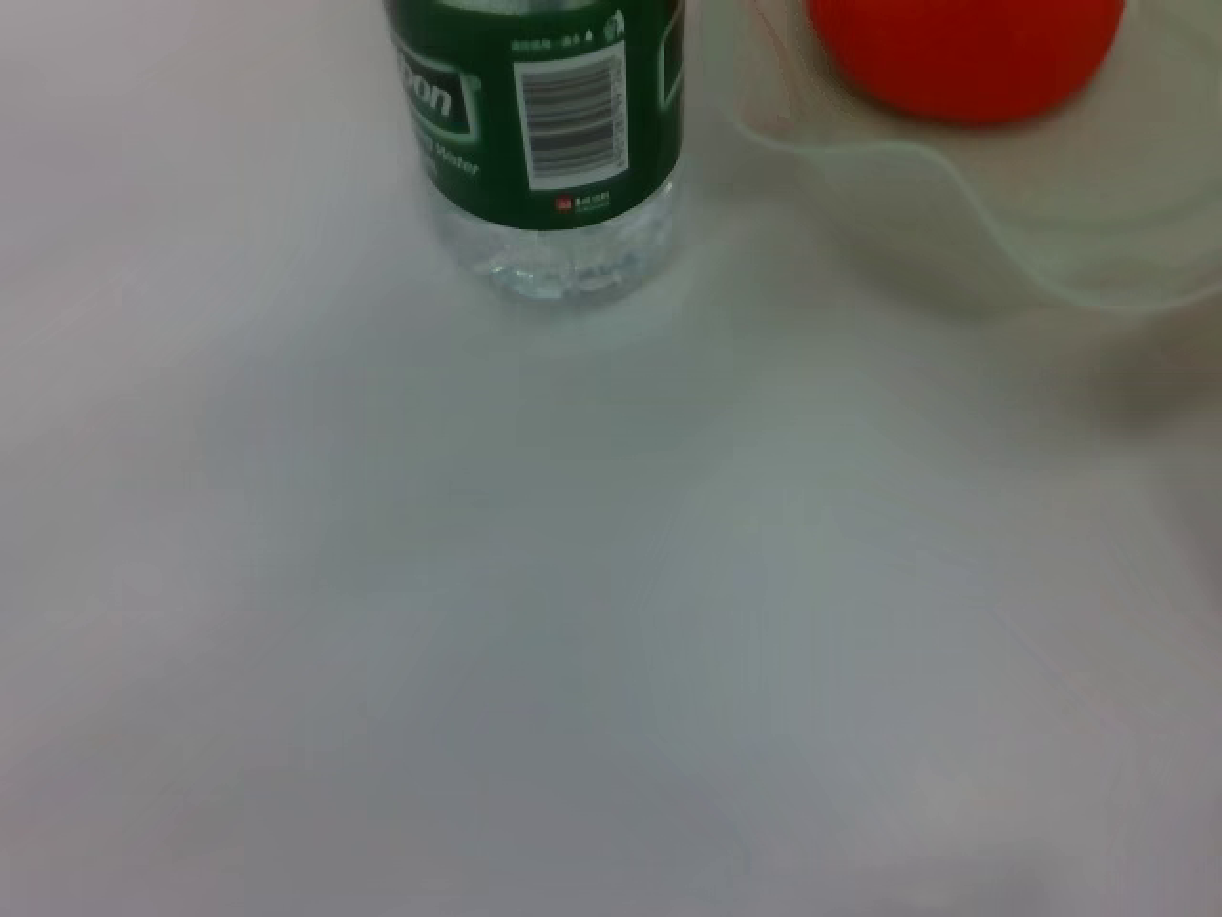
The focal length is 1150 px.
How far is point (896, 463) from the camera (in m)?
0.249
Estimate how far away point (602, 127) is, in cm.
22.7
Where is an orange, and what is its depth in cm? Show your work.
Pixel: (965, 54)
Endpoints: (833, 63), (1100, 63)
Apparent size = 1100 - 833 = 267 px
Physical size ≈ 6.5 cm
Distance = focal length * physical size / apparent size = 1150 * 6.5 / 267 = 28.0 cm
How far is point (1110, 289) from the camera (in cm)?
26.9
